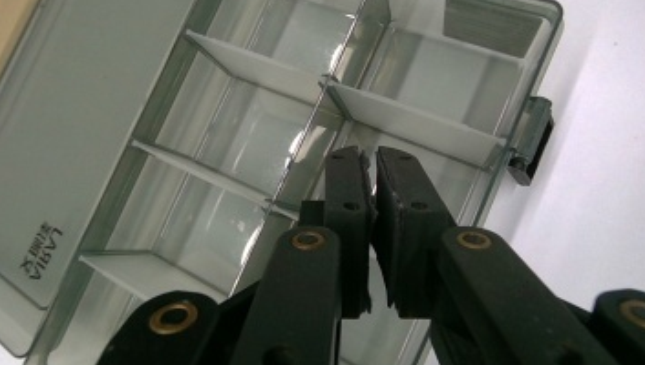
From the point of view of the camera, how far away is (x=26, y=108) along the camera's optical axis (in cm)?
22.3

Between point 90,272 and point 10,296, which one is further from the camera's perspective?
point 10,296

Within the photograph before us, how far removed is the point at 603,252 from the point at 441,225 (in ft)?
0.351

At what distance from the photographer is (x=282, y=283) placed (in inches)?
2.49

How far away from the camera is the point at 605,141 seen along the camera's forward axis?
0.488ft

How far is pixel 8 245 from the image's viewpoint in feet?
0.665

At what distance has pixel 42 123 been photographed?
0.717 ft

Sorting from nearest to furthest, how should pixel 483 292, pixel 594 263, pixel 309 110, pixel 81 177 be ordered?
pixel 483 292 < pixel 594 263 < pixel 309 110 < pixel 81 177

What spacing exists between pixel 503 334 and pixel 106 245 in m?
0.161

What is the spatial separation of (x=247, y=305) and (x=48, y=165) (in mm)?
193

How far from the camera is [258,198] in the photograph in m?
0.142

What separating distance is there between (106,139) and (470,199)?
17.8cm

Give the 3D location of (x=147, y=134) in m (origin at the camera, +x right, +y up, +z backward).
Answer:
(-0.069, 0.019, -0.161)

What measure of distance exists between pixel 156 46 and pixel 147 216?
3.40 inches

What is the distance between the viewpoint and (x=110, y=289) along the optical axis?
19.4cm

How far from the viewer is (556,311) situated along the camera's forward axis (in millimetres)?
54

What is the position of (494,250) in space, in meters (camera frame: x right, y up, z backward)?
(0.031, -0.012, -0.069)

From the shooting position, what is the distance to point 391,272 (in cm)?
8.2

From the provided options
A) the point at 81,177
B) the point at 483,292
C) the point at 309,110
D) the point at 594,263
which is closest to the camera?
the point at 483,292

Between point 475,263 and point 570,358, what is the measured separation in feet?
0.066

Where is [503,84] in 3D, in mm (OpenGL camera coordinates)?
(76, 41, -161)

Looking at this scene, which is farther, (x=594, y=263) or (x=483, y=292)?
(x=594, y=263)

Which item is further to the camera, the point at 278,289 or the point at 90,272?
the point at 90,272
